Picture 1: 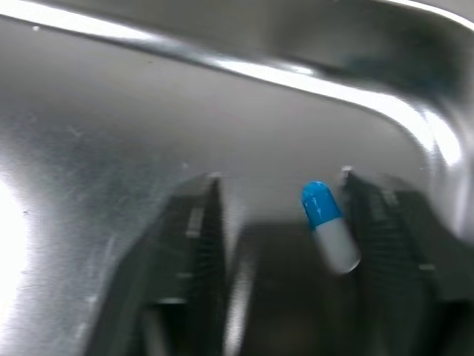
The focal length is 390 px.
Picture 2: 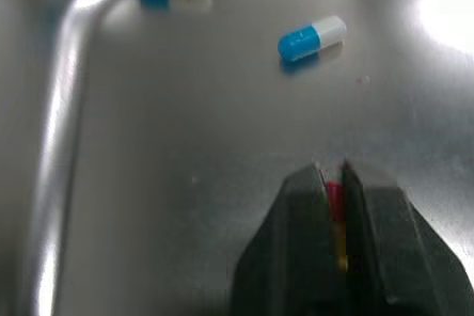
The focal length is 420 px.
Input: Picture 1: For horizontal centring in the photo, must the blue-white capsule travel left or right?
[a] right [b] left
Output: b
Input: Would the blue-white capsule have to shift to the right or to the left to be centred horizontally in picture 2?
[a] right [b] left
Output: b
